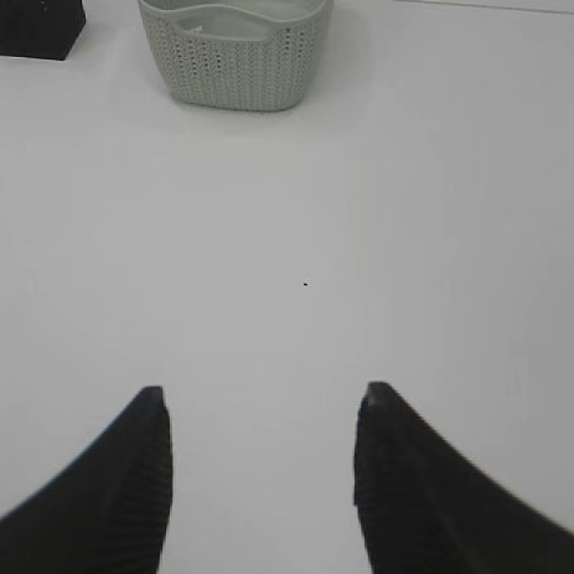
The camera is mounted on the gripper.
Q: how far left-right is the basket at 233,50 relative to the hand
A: left 0.5 in
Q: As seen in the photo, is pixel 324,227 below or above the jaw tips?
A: above
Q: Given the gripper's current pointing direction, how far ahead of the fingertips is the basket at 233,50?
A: 15.6 in
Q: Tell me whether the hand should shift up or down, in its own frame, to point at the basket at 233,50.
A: up
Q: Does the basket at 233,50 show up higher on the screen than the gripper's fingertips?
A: yes
